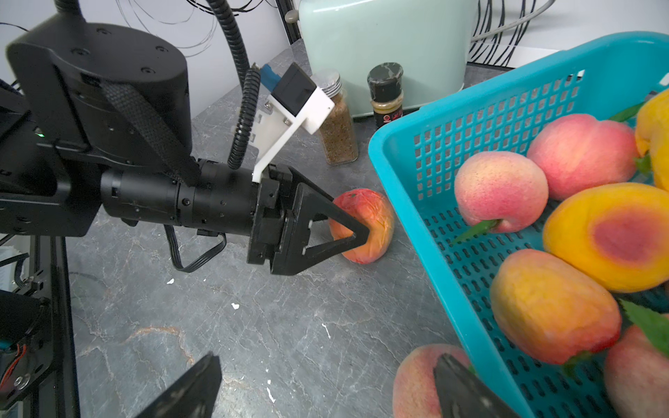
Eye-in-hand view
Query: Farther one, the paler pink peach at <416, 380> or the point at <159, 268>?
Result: The point at <159, 268>, I'd say.
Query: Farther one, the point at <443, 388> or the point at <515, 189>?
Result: The point at <515, 189>, I'd say.
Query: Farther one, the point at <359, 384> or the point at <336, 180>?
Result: The point at <336, 180>, I'd say.
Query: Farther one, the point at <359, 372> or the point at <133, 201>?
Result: The point at <359, 372>, I'd say.
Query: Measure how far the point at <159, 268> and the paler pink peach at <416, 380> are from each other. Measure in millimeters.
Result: Around 362 millimeters, point to point.
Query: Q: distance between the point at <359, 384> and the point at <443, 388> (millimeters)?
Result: 149 millimeters
